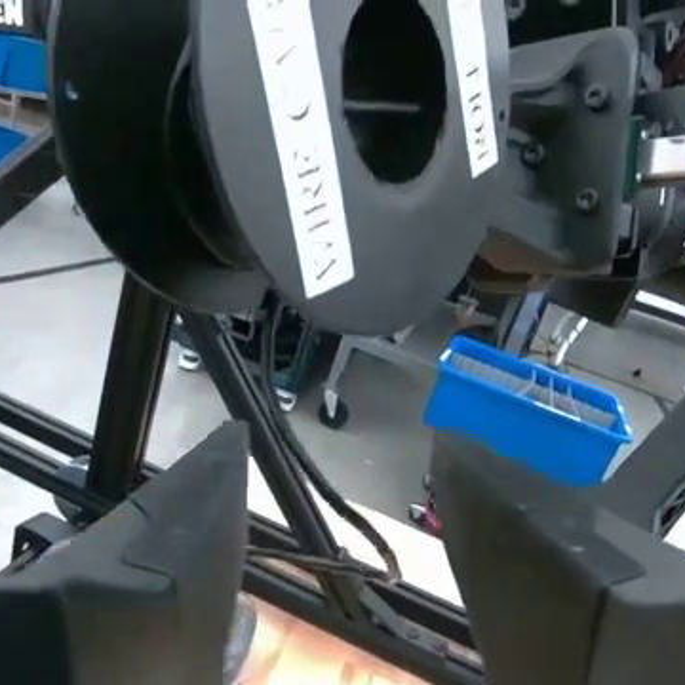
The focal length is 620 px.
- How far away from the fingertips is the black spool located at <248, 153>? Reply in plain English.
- Looks like 2.4 in.
